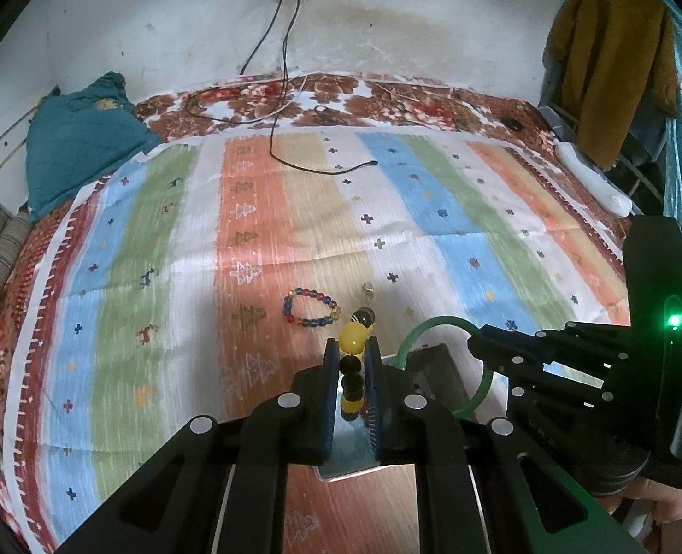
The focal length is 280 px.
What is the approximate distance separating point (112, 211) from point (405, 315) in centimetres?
56.0

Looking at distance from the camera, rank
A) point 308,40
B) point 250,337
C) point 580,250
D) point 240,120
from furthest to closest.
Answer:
1. point 308,40
2. point 240,120
3. point 580,250
4. point 250,337

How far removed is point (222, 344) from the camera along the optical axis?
0.286 meters

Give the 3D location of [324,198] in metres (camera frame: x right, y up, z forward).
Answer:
(-0.029, 0.133, 0.466)

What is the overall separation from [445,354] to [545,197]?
0.650 m

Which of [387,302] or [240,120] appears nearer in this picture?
[387,302]

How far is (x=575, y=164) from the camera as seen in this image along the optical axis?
2.415 feet

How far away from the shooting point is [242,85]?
0.738 meters

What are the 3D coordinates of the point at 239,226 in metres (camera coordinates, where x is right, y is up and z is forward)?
(-0.154, 0.077, 0.406)

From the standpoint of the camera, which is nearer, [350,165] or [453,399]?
[453,399]

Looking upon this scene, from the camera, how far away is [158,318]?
295 mm

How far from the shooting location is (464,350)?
31.1cm

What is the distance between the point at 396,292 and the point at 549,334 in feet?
0.738

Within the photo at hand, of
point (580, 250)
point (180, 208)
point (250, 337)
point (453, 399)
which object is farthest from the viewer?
point (580, 250)

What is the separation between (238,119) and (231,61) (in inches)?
12.53

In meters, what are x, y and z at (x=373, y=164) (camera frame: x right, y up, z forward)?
(0.067, 0.233, 0.553)

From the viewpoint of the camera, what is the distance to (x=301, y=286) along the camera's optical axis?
0.353 m

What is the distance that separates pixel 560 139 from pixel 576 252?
2.529 feet

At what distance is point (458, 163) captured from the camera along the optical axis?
625 mm

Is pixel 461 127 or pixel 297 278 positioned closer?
pixel 297 278

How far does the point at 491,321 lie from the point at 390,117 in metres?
0.674

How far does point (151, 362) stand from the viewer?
260mm

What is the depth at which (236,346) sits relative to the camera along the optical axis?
287 mm
